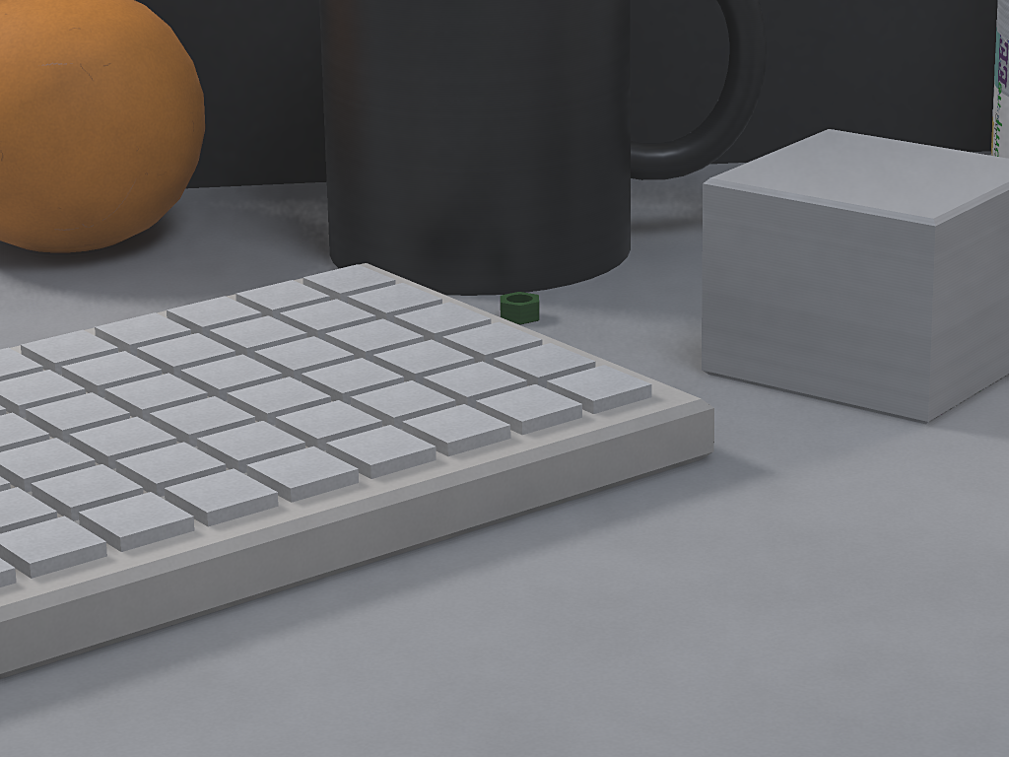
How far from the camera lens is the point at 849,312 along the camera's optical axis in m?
0.617

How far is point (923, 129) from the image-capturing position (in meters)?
0.822

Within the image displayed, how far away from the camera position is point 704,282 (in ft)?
2.096

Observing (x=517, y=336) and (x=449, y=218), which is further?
(x=449, y=218)

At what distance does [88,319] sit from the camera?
2.273 feet

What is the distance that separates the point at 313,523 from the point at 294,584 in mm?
13

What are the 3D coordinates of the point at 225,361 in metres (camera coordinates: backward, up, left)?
(-0.611, 0.004, 0.062)

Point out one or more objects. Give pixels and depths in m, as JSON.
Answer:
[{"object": "nut", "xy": [520, 308], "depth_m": 0.681}]

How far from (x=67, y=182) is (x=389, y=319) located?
116mm

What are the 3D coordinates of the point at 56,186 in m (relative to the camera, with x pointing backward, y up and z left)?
(-0.711, 0.049, 0.115)

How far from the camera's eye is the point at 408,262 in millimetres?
707

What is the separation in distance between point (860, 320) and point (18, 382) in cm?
18.6

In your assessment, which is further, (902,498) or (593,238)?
(593,238)

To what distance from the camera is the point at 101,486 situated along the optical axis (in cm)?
54.3

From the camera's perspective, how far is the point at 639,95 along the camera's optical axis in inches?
31.84

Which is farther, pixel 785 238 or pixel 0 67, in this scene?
pixel 0 67

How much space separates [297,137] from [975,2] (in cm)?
20.2

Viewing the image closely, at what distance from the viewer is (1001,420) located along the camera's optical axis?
2.020 feet
